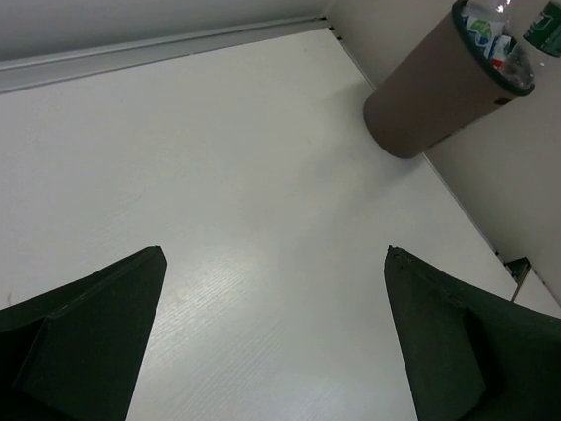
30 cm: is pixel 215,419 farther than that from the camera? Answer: yes
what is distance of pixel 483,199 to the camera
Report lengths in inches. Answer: Looks like 33.7 in.
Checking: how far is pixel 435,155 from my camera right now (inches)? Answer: About 35.0 in from the camera.
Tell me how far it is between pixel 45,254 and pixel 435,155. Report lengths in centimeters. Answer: 79.7 cm
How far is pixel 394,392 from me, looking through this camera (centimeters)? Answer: It's 53.7 cm away.
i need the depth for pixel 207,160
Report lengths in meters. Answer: Looks like 0.544 m.
